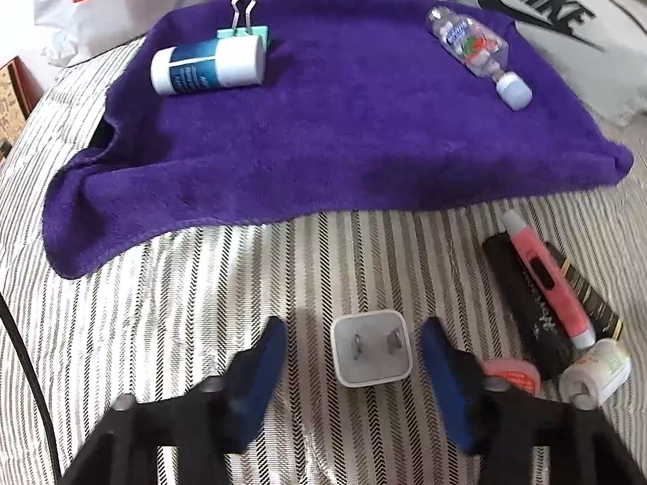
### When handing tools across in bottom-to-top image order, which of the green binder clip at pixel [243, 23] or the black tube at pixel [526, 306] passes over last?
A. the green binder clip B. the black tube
A

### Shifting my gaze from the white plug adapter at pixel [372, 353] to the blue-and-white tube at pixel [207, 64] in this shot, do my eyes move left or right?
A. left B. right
A

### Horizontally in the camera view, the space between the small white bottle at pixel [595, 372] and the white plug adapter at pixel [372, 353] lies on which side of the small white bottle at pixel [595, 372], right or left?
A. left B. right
A

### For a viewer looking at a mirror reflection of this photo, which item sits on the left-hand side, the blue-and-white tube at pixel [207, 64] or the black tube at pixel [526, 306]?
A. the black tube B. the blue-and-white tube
A

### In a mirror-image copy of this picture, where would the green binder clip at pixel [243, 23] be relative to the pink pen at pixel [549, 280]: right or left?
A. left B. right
B

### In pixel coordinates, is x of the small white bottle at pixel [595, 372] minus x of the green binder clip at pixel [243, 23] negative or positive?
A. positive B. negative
A

